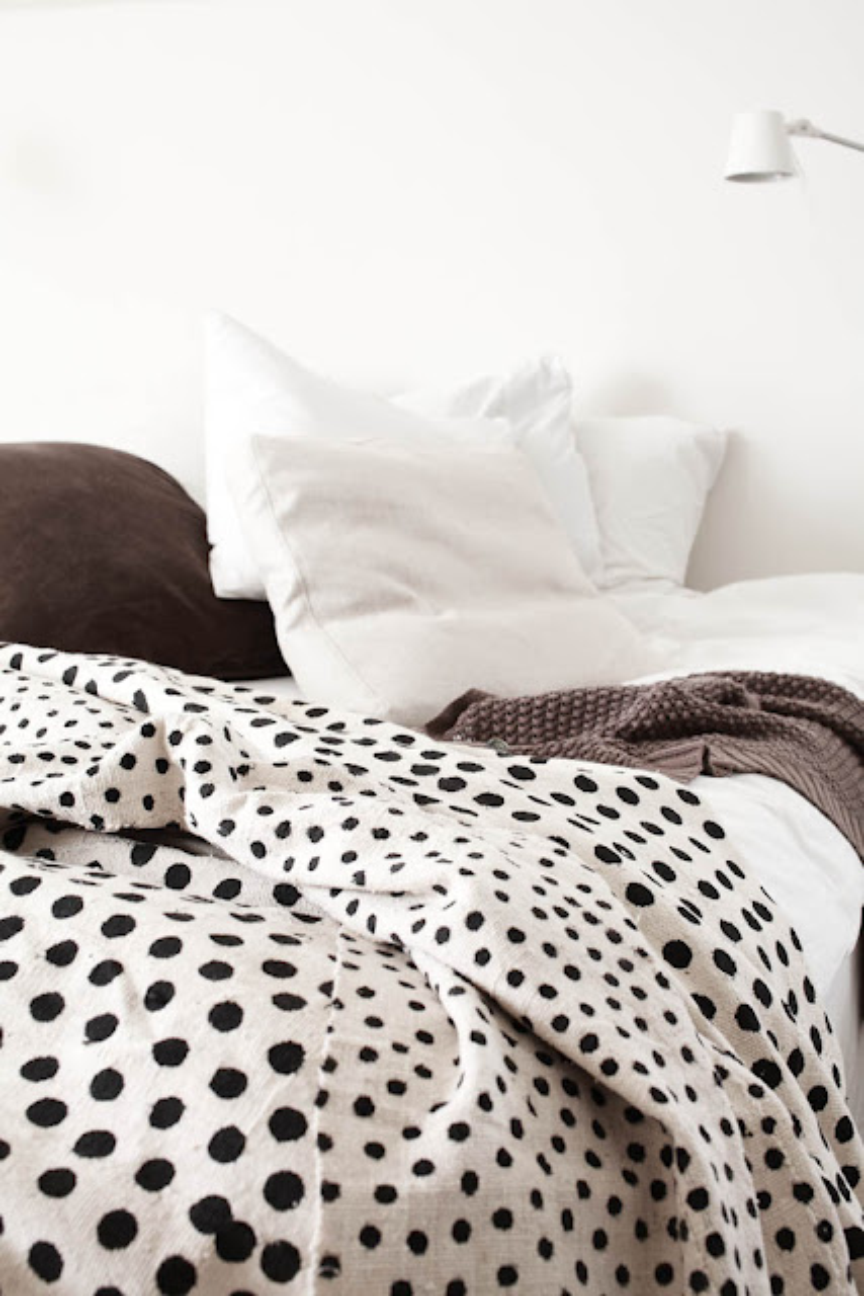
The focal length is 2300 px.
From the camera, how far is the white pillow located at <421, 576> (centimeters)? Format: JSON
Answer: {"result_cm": 270.9}
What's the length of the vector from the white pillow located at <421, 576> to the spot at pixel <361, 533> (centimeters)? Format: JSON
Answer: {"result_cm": 8.7}
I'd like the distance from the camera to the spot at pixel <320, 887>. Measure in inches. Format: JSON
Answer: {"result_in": 72.7}
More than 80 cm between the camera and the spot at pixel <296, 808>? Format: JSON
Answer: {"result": true}
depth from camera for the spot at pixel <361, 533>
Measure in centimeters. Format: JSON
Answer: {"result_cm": 270.4}
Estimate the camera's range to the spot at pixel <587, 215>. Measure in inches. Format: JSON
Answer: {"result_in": 139.2}
